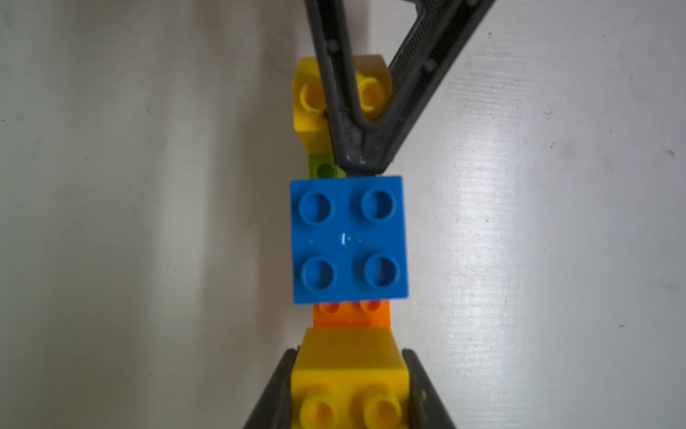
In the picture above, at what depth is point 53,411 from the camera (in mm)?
162

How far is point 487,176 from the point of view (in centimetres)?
17.2

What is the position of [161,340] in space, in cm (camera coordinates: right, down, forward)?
(-10.7, 7.0, 16.5)

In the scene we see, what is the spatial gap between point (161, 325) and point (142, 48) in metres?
0.16

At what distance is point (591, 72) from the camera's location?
17.7 cm

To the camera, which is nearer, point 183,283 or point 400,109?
point 400,109

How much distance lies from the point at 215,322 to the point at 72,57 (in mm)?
178

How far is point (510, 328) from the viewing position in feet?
0.55

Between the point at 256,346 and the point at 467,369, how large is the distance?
0.424ft

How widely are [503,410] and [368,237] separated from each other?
164 millimetres

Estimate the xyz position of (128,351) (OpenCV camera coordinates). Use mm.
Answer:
(-126, 75, 164)

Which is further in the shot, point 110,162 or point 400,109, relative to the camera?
point 110,162

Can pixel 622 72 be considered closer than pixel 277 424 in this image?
No

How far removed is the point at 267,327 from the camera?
166 millimetres

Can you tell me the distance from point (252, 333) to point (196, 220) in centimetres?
7.3

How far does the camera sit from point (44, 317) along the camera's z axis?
0.17 m

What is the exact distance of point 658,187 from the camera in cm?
17.4

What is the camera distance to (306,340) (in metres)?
0.09

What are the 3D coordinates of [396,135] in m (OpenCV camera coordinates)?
(0.016, -0.022, 0.082)

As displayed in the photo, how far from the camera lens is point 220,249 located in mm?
168

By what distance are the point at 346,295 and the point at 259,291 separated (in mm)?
105
